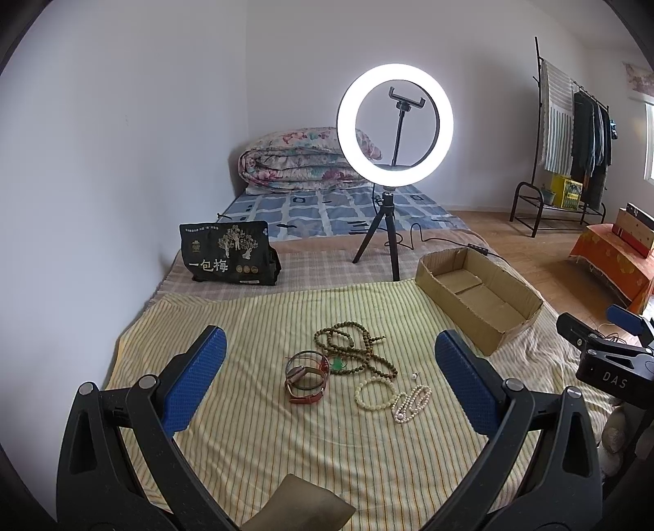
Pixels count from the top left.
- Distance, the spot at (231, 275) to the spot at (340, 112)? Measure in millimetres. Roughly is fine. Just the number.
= 415
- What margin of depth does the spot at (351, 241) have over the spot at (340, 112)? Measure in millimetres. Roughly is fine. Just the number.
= 355
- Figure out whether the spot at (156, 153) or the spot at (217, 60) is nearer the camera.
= spot at (156, 153)
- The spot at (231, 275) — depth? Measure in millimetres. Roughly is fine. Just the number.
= 550
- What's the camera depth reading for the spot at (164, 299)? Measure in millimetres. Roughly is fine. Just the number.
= 480
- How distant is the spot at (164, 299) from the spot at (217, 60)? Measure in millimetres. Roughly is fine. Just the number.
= 1078
